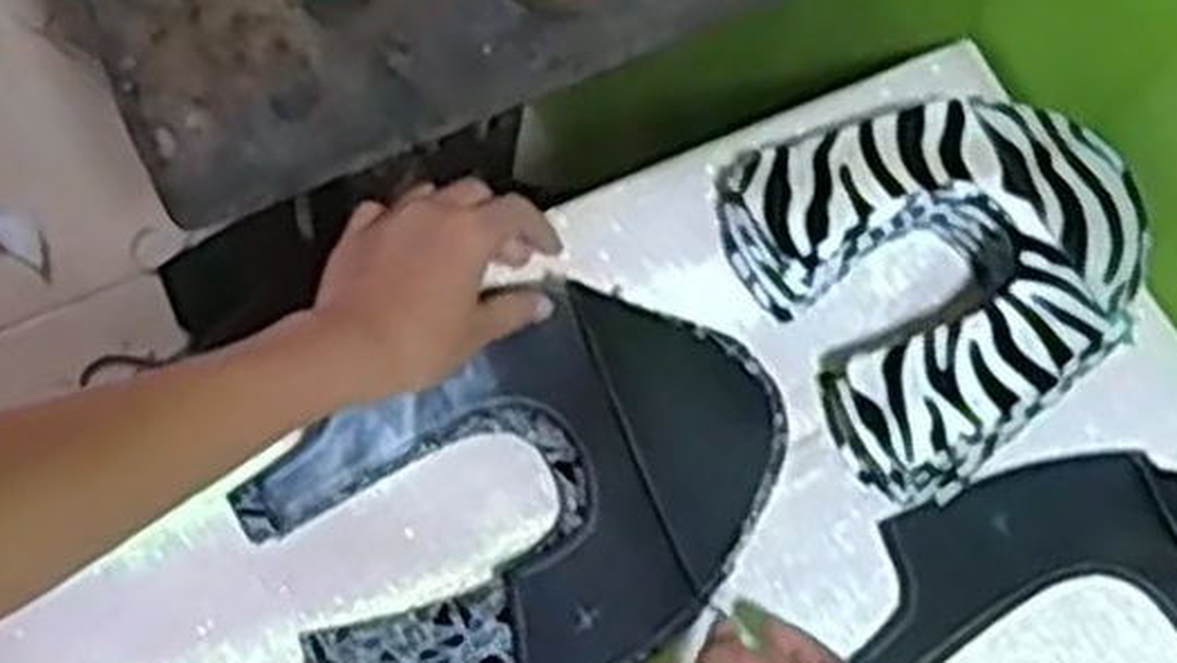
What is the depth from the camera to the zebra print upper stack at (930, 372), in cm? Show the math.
Opposite edges: (757, 145), (960, 487)
Actual span across the line of sight ~ 18.9 cm
Span in the image = sqrt((960 - 757)**2 + (487 - 145)**2) = 398 px
Focal length ~ 1480 px
Depth = focal length * actual span / span in the image = 1480 * 18.9 / 398 = 70.3 cm
